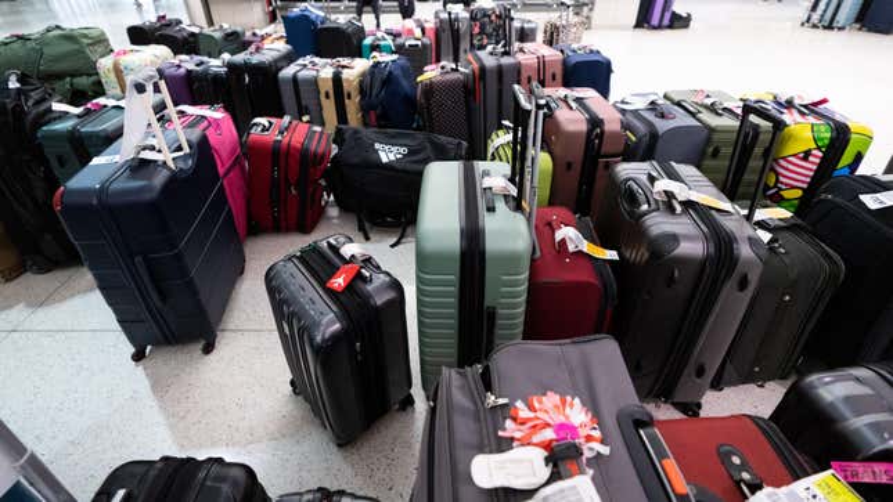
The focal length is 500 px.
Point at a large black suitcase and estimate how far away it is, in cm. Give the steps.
Position in the image: (781, 275)
Edges: (770, 109), (778, 378)
Size in the image = sqrt((778 - 770)^2 + (378 - 109)^2) = 269 px
Physical size: about 87.1 cm
Depth = focal length * physical size / size in the image = 500 * 87.1 / 269 = 161.9 cm
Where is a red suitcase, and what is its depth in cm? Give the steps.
Position in the image: (566, 282)
Edges: (560, 206), (572, 336)
Size in the image = sqrt((572 - 560)^2 + (336 - 206)^2) = 131 px
Physical size: about 40.5 cm
Depth = focal length * physical size / size in the image = 500 * 40.5 / 131 = 154.6 cm
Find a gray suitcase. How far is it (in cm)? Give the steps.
Position in the image: (676, 278)
Edges: (662, 162), (692, 414)
Size in the image = sqrt((692 - 662)^2 + (414 - 162)^2) = 254 px
Physical size: about 75.2 cm
Depth = focal length * physical size / size in the image = 500 * 75.2 / 254 = 148.0 cm
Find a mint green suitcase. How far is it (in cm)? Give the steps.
Position in the image: (468, 267)
Edges: (463, 364), (471, 162)
Size in the image = sqrt((471 - 463)^2 + (364 - 162)^2) = 202 px
Physical size: about 58.2 cm
Depth = focal length * physical size / size in the image = 500 * 58.2 / 202 = 144.1 cm
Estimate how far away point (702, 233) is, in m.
1.419
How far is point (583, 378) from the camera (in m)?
1.039
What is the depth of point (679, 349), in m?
1.551
